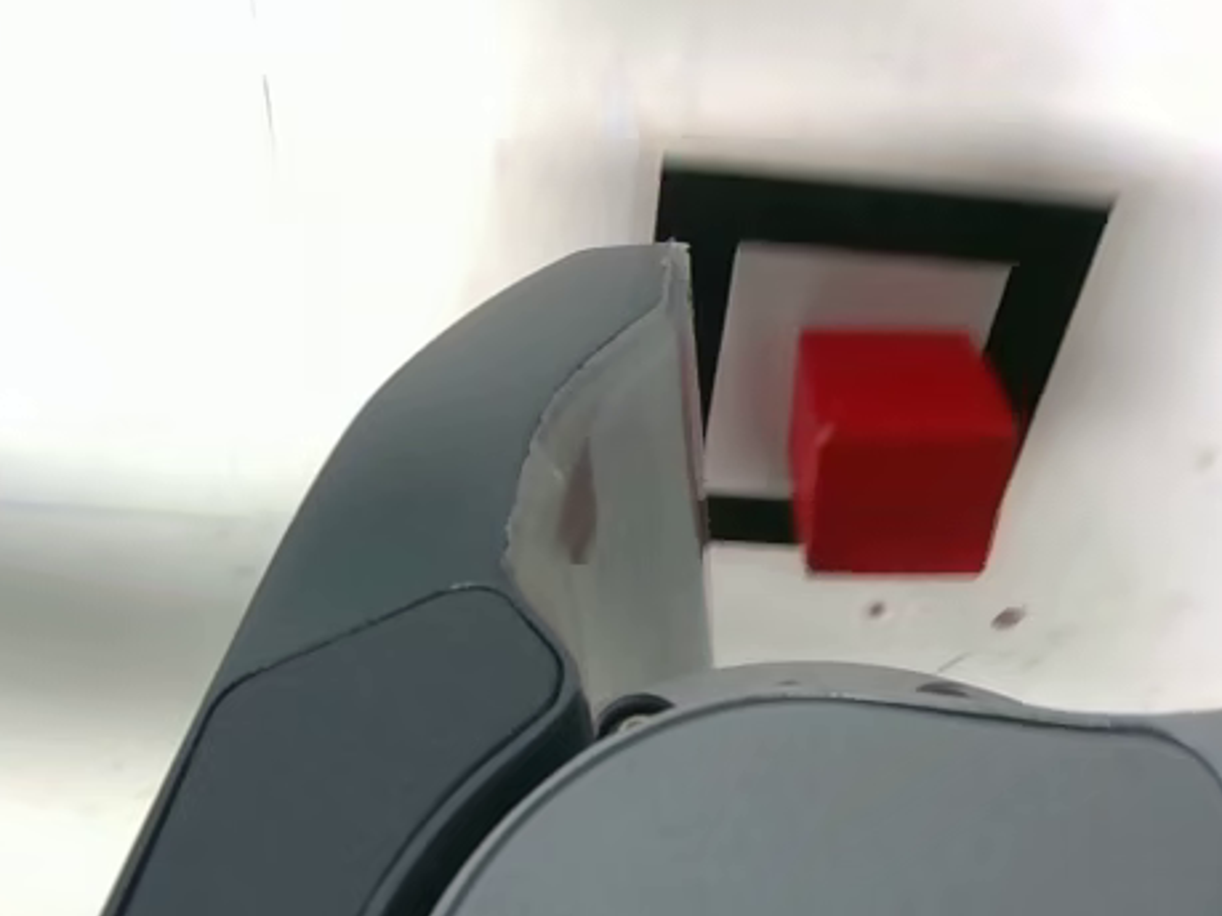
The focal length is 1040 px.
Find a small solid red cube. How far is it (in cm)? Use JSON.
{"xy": [903, 432], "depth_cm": 20.9}
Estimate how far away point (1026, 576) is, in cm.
28.5
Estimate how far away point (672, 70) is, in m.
0.20
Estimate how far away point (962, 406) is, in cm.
21.6
